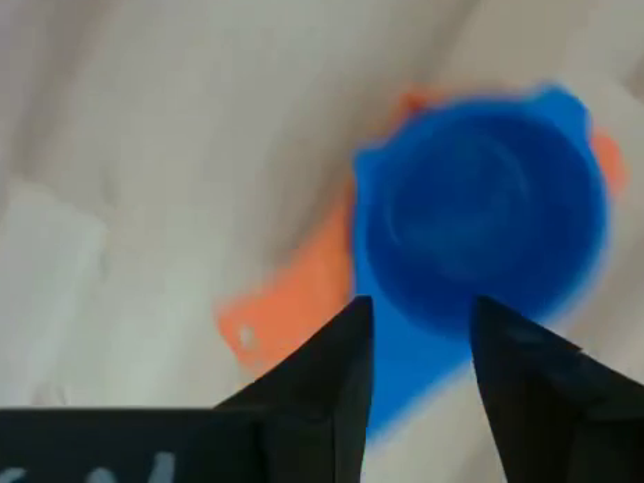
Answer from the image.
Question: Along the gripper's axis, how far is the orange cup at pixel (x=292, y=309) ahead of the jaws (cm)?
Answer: 8.3 cm

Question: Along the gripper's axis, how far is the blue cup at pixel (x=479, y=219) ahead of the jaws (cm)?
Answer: 6.0 cm

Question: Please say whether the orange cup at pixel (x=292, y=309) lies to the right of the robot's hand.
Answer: Nope

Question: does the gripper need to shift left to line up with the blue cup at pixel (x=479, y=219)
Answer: Nope

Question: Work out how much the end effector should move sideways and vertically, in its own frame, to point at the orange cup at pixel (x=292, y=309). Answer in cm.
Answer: 5.1 cm to the left, then 4.7 cm down

